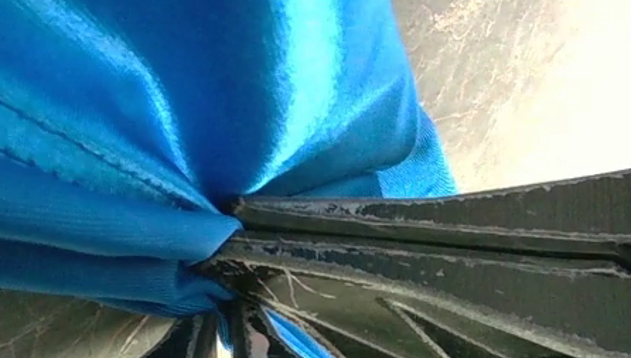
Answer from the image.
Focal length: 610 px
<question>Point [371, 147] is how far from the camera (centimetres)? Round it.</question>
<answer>approx. 15 centimeters</answer>
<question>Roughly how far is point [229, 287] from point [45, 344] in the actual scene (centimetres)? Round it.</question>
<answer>approx. 4 centimeters</answer>
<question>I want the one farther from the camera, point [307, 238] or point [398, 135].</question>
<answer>point [398, 135]</answer>
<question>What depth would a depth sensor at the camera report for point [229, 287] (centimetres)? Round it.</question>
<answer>approx. 12 centimeters</answer>
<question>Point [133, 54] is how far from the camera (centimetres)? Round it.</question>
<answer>approx. 9 centimeters</answer>
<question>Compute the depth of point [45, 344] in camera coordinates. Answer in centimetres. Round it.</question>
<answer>approx. 10 centimeters</answer>
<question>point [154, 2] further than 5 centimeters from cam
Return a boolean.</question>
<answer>true</answer>
